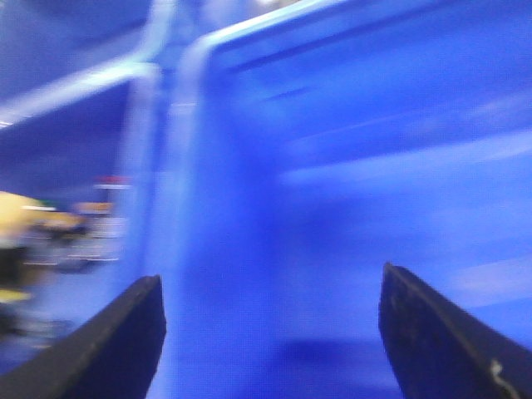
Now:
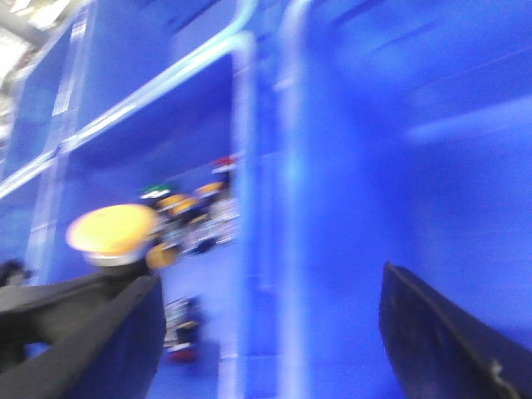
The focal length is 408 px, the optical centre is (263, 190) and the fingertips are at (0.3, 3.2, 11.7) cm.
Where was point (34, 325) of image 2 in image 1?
out of view
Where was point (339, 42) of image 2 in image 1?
[230, 88]
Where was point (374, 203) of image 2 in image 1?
[251, 228]
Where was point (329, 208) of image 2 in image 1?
[211, 225]
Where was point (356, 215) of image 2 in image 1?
[234, 235]
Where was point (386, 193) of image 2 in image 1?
[261, 221]
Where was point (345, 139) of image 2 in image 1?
[230, 169]
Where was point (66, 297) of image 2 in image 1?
out of view
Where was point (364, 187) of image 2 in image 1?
[243, 213]
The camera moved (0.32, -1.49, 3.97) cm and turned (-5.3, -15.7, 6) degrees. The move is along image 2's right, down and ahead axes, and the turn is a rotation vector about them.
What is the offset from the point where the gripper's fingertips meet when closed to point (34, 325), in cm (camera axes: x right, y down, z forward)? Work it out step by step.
Match in image 1: out of view, so can't triangulate
Depth by eye ≈ 22.2 cm
Right of the camera ≈ -12.3 cm
Down from the camera ≈ 7.3 cm
From the fingertips = (right, down, depth) - fingertips = (-12.3, 7.3, 22.2) - (0.3, 3.2, 11.7) = (-12.6, 4.1, 10.5) cm
Between the fingers? no
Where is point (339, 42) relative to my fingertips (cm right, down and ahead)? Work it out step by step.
Match in image 1: (230, 88)
Lens distortion: small
Without the rotation = (230, 88) rotated by (5.3, 15.7, -6) degrees = (330, 43)
Disparity in x = 330 - 339 = -9 px, too small to triangulate
Depth by eye ≈ 31.7 cm
Right of the camera ≈ 5.9 cm
Down from the camera ≈ -11.3 cm
From the fingertips = (right, down, depth) - fingertips = (5.9, -11.3, 31.7) - (0.3, 3.2, 11.7) = (5.6, -14.5, 20.0) cm
Between the fingers? no
